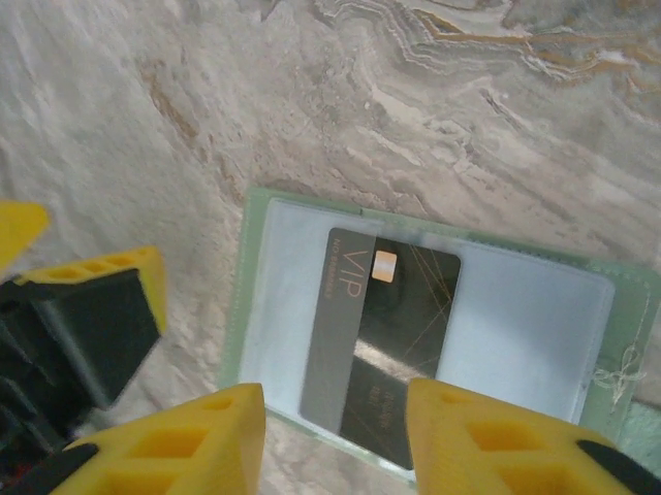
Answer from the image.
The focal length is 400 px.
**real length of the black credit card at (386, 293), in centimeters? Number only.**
8.9

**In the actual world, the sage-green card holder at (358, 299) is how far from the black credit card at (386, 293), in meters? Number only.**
0.013

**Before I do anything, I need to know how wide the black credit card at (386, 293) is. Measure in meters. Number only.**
0.056

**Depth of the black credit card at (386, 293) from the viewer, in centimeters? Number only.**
16.5

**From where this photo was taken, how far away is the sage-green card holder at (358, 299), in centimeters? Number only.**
17.1

